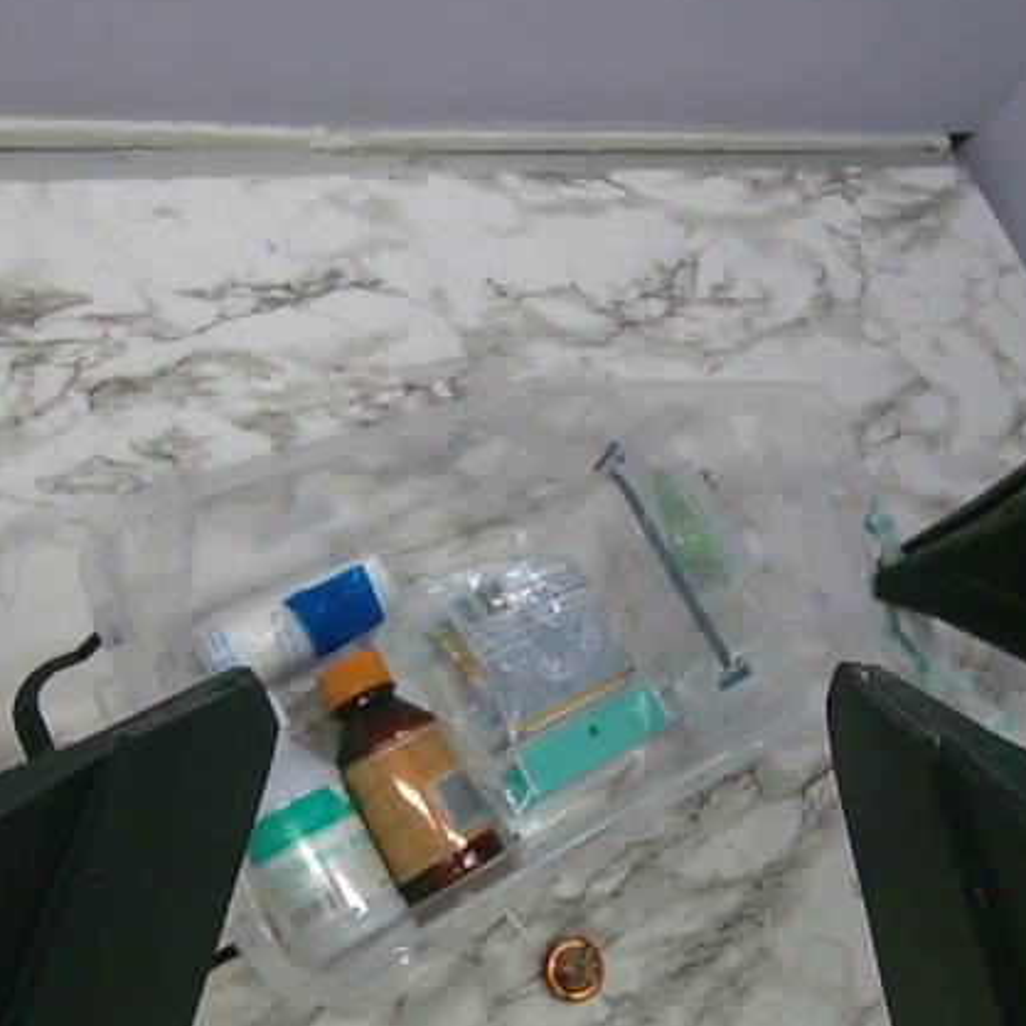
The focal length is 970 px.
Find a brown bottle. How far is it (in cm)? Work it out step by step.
Location: (424, 813)
Edges: (342, 658), (458, 877)
Size in the image = √((458 - 342)² + (877 - 658)²) = 248 px
True size ≈ 9.8 cm
Depth = focal length × true size / size in the image = 970 × 9.8 / 248 = 38.3 cm
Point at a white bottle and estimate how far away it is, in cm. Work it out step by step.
Location: (303, 621)
Edges: (199, 663), (393, 589)
Size in the image = √((393 - 199)² + (663 - 589)²) = 208 px
True size ≈ 8.2 cm
Depth = focal length × true size / size in the image = 970 × 8.2 / 208 = 38.2 cm
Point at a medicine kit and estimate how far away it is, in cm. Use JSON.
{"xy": [532, 608], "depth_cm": 41.8}
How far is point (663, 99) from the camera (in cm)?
63.7
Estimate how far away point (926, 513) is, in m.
0.602
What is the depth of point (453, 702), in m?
0.412
